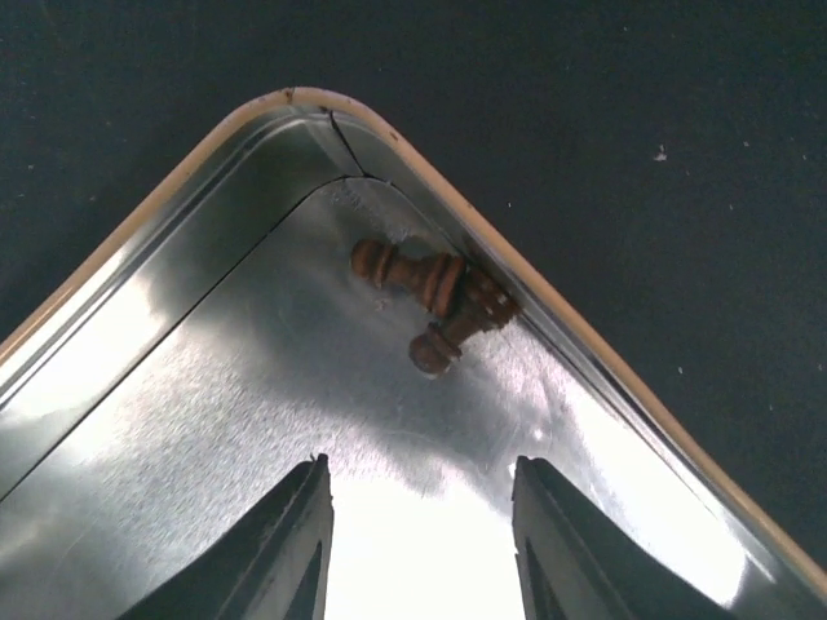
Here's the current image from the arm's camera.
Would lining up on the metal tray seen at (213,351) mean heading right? no
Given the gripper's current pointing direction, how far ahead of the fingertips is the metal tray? approximately 4.7 centimetres
